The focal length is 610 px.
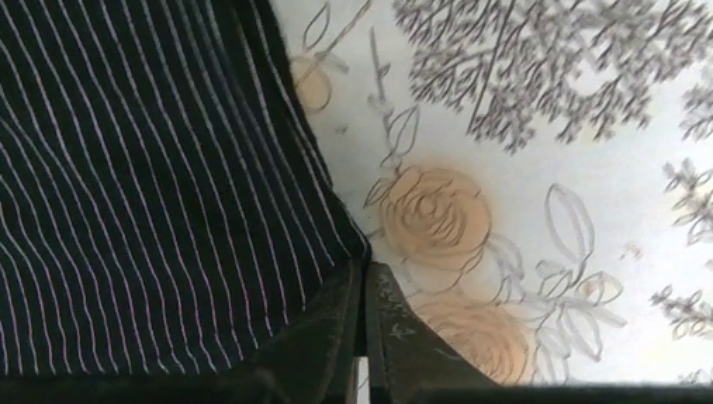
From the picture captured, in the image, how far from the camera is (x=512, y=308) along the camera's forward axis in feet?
0.49

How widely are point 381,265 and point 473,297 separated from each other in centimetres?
2.7

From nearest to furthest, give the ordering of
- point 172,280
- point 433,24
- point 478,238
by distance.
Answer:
point 433,24 → point 478,238 → point 172,280

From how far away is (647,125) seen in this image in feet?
0.39

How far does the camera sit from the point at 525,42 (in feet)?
0.38

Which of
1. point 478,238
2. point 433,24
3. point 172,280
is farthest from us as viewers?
point 172,280

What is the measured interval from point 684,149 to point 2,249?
0.582 ft

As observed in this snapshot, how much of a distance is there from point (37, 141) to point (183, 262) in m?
0.05

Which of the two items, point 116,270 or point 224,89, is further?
point 116,270

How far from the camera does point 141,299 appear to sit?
6.67 inches

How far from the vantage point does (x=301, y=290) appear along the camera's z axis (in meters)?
0.16

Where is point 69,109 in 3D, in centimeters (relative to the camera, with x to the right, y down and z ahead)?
(-6.9, -2.2, 14.8)

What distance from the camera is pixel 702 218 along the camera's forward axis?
0.412 ft

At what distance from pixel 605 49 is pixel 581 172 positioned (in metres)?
0.03

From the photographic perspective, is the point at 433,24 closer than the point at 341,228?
Yes

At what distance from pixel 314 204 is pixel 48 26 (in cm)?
7.3

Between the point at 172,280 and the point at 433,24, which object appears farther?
the point at 172,280

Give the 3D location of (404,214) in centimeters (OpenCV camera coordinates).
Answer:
(1.1, 0.3, 14.3)

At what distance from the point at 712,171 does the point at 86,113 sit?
0.462 ft

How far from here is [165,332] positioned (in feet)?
0.57

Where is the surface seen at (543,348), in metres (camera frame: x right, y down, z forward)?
(0.048, 0.037, 0.152)

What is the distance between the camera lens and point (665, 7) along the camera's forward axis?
0.11 m

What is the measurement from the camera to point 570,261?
0.454 ft
